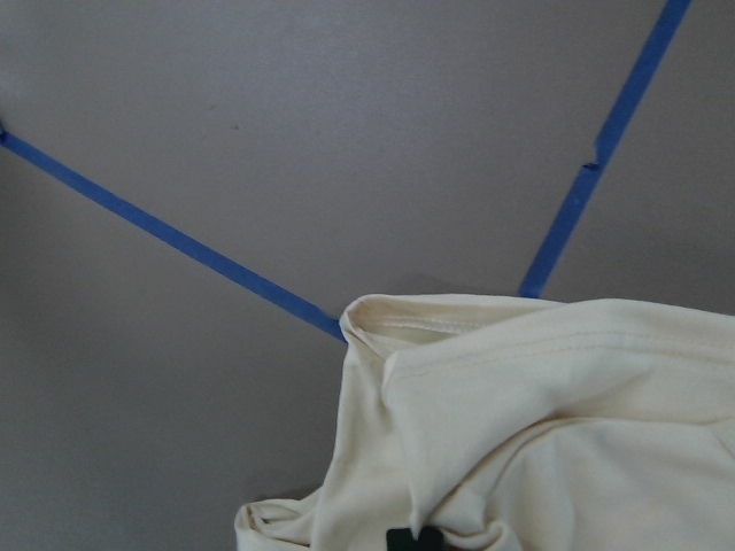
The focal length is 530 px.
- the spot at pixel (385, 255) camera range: 27.5 cm
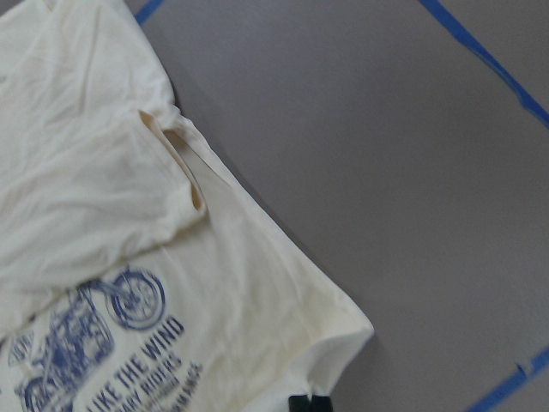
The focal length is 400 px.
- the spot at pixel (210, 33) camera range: 32.1 cm
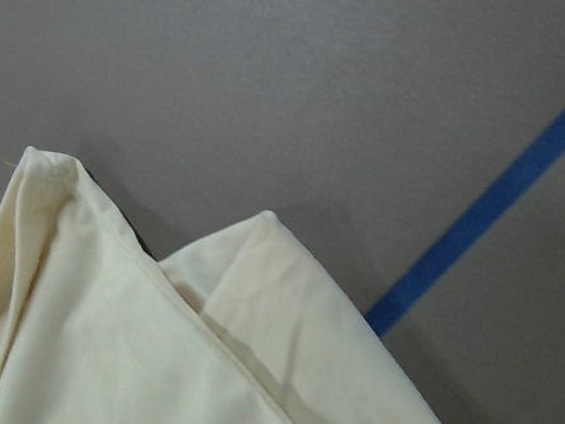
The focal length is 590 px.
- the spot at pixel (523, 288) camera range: 21.2 cm
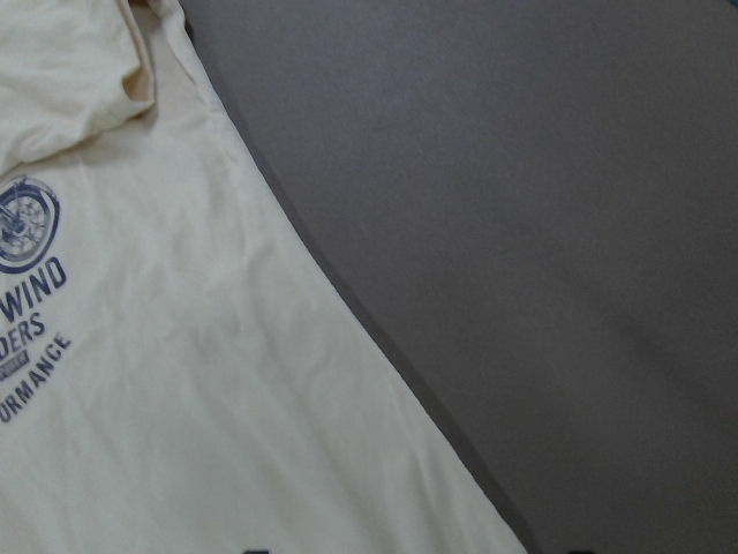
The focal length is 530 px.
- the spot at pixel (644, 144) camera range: 21.3 cm
